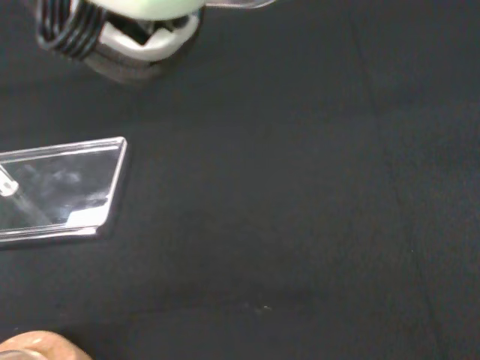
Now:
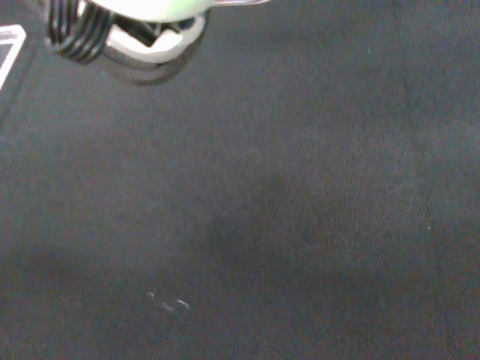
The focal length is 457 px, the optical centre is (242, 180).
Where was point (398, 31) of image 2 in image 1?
[382, 128]
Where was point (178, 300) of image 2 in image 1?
[263, 306]
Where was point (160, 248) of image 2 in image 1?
[247, 276]
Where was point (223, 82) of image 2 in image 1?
[271, 166]
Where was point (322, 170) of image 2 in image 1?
[345, 220]
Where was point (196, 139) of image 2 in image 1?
[258, 205]
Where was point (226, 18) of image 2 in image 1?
[266, 124]
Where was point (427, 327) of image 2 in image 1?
[421, 307]
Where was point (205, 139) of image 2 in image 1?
[265, 205]
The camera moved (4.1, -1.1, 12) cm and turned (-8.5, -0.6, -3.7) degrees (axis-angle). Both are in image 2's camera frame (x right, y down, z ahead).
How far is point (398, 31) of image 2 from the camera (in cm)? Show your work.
Same point in image 1: (382, 128)
Lens distortion: small
Without the rotation = (382, 128) rotated by (8.5, 0.6, 3.7) degrees = (397, 67)
Disparity in y = 67 - 31 = 36 px
Pixels from centre = 67 - 180 = -113 px
Depth = (focal length · move down - pixels from centre · move ahead) / disparity = (457 · (-1.1) - (-113) · 12) / 36 = (-502.7 - (-1356)) / 36 = 853.3 / 36 = 23.7 cm
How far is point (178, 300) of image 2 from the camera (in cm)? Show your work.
Same point in image 1: (263, 306)
Lens distortion: small
Without the rotation = (263, 306) rotated by (8.5, 0.6, 3.7) degrees = (261, 237)
Disparity in x = 261 - 178 = 83 px
Pixels from centre = 261 - 242 = 19 px
Depth = (focal length · move right - pixels from centre · move ahead) / disparity = (457 · 4.1 - 19 · 12) / 83 = (1873.7 - 228) / 83 = 1645.7 / 83 = 19.8 cm
